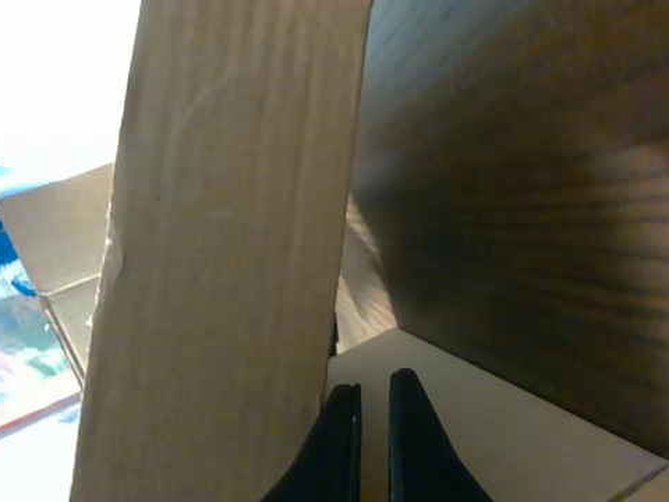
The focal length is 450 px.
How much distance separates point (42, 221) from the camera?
0.96 metres

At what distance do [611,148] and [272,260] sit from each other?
0.236ft

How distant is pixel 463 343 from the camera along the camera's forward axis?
195 mm

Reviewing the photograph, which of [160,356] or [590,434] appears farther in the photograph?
[590,434]

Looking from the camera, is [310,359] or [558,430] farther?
[558,430]

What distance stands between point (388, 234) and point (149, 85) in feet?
0.51

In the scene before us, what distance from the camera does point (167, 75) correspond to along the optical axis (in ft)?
0.30

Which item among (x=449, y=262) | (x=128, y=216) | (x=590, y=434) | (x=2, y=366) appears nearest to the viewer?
(x=128, y=216)

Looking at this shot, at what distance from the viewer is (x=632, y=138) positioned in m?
0.08

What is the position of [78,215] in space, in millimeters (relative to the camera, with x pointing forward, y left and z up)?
(976, 538, 75)

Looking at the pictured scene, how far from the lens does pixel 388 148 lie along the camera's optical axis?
0.19m

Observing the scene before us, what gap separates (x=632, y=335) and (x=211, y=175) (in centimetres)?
9.9

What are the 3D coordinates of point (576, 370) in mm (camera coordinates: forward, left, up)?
(124, -68, -34)

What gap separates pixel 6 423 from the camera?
0.98m

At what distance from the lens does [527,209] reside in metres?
0.12

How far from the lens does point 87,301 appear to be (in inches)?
39.12

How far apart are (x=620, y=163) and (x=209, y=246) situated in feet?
0.27

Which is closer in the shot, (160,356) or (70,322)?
(160,356)

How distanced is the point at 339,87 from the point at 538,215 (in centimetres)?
5.9

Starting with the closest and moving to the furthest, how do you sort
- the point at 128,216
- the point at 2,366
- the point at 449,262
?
1. the point at 128,216
2. the point at 449,262
3. the point at 2,366

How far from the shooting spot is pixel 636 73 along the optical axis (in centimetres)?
7.4

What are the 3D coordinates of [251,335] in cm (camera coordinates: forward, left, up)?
(9.9, 1.8, -1.8)
